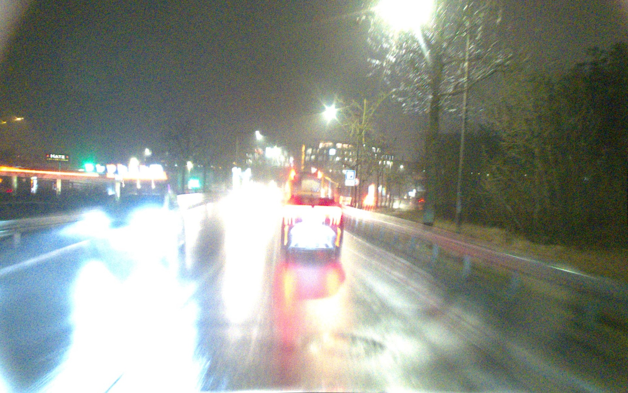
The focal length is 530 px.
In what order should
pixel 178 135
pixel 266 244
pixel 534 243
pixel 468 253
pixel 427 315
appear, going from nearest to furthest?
1. pixel 427 315
2. pixel 468 253
3. pixel 266 244
4. pixel 534 243
5. pixel 178 135

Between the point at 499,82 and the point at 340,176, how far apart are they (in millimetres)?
18849

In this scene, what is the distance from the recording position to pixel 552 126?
1910 cm

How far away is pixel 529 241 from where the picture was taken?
62.4ft

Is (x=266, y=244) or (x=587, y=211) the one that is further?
(x=587, y=211)

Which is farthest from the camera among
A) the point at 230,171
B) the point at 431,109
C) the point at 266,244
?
the point at 230,171

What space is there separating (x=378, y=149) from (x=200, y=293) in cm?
2043

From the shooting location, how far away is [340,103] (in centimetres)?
2590

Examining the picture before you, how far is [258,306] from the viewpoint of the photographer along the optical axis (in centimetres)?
740

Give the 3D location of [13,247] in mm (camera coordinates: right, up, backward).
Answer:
(-7488, -1270, -12943)

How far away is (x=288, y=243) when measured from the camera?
13.5 metres

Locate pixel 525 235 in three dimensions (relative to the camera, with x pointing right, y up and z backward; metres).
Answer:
(8.32, -1.64, -21.32)

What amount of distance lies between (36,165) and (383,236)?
57.0 ft

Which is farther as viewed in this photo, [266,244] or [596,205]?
[596,205]

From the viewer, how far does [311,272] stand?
44.1 ft

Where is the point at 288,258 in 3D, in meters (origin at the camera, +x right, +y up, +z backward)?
(-0.78, -1.57, -13.44)

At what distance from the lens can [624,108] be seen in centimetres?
2738

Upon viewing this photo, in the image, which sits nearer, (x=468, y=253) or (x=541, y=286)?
(x=541, y=286)

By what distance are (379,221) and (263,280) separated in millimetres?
8629

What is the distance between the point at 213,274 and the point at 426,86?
24.1ft

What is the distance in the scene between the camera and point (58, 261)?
11.6 meters

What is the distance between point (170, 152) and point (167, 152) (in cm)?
25

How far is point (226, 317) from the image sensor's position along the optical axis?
22.0 ft
